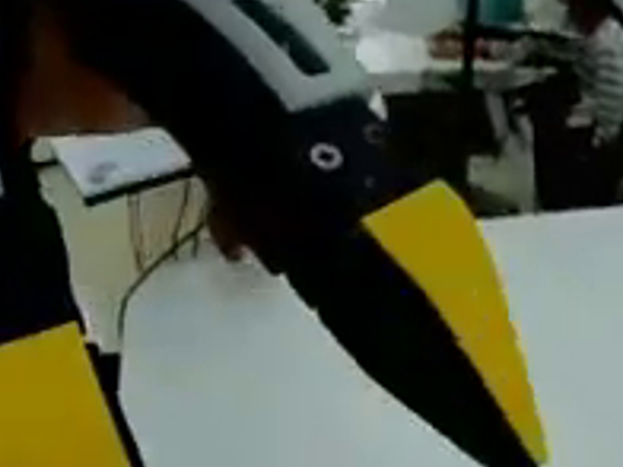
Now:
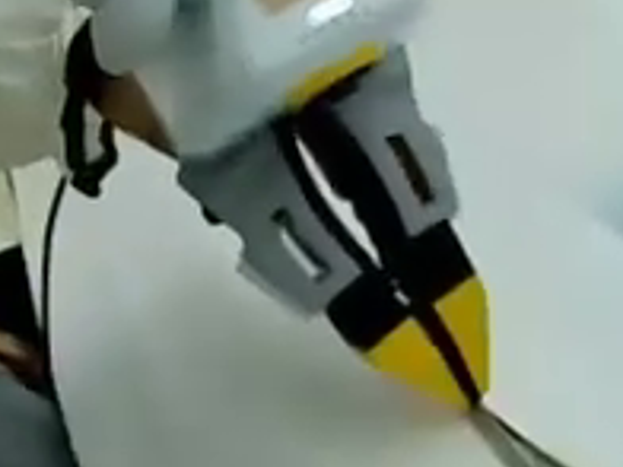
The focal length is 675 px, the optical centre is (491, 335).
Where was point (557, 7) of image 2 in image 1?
out of view
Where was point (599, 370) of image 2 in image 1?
out of view
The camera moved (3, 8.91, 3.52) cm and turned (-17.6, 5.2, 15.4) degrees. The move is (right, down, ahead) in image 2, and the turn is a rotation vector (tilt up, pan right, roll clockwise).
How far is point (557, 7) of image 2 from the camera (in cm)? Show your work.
In image 1: out of view, so can't triangulate
Depth ≈ 52.7 cm
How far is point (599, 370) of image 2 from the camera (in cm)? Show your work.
In image 1: out of view, so can't triangulate
Depth ≈ 26.9 cm
